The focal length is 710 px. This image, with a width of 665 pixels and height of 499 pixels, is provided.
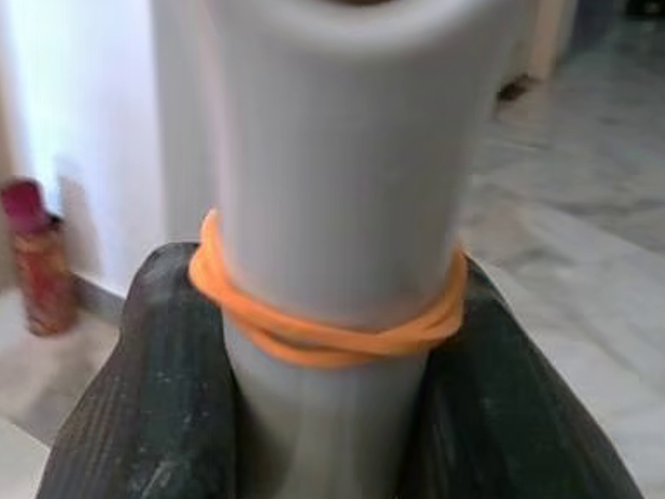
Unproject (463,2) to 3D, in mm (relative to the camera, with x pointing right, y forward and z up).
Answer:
(11, 60, 21)

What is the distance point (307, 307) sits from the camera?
60 millimetres

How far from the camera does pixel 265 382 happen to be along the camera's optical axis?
6.7cm

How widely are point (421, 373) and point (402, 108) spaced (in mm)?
25

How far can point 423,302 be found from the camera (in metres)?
0.062

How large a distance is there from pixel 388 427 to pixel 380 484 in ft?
0.045

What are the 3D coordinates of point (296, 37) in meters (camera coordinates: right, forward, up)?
(-0.003, 0.057, 0.017)

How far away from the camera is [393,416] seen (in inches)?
2.67

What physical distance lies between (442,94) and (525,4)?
17mm

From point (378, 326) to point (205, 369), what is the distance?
18mm

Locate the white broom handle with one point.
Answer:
(331, 187)

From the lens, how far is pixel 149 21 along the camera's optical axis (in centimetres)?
99.1

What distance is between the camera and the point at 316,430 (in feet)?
0.224

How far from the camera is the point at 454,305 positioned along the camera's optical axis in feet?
0.209

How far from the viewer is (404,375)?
65 millimetres
